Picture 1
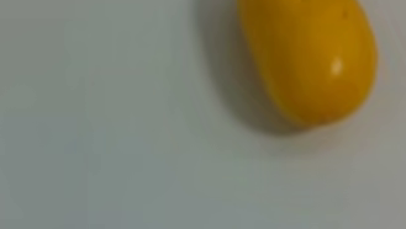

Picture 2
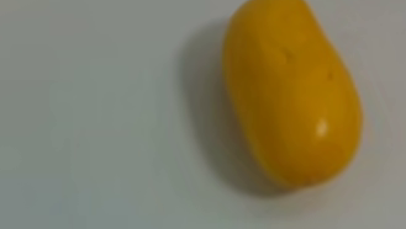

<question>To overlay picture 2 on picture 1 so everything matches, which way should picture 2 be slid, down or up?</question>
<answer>up</answer>
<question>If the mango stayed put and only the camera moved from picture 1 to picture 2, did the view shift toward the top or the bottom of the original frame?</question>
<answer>the top</answer>
